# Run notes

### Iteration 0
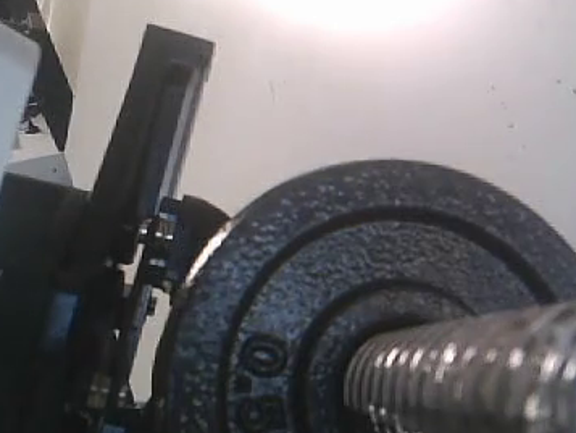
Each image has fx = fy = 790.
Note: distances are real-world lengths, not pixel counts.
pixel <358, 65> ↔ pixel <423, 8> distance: 50 mm

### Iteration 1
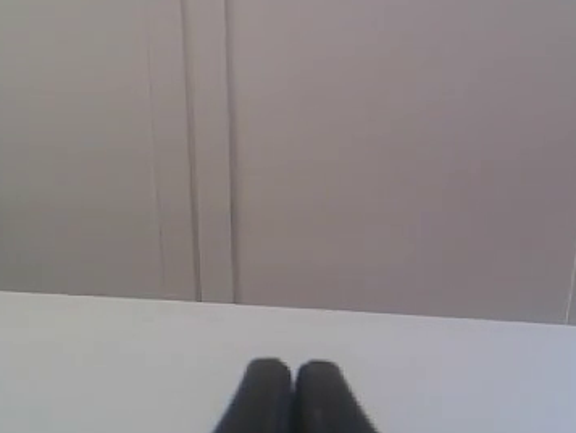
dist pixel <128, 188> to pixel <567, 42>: 653 mm
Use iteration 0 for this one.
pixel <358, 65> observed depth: 372 mm
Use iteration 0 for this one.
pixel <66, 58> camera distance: 1031 mm
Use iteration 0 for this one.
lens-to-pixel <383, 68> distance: 353 mm
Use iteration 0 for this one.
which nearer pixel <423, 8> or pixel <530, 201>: pixel <530, 201>
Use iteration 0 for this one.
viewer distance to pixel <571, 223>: 247 mm
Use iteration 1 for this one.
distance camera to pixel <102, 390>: 719 mm
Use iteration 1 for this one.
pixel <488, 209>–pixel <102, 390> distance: 644 mm
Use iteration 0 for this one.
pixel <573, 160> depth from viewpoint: 248 mm
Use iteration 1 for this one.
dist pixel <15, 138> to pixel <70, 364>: 548 mm
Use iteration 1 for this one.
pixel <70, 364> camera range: 757 mm
